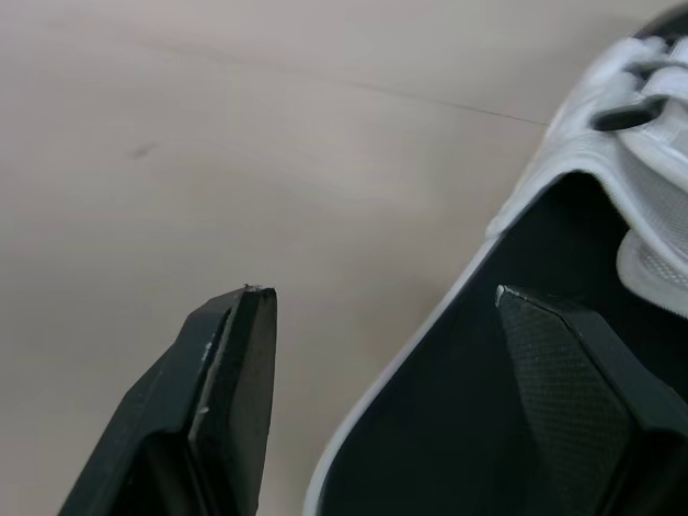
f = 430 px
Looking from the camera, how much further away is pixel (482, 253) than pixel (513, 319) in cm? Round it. approx. 4 centimeters
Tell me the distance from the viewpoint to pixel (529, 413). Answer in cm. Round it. approx. 9 centimeters
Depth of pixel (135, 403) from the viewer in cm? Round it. approx. 6 centimeters
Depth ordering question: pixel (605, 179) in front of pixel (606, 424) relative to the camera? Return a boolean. false
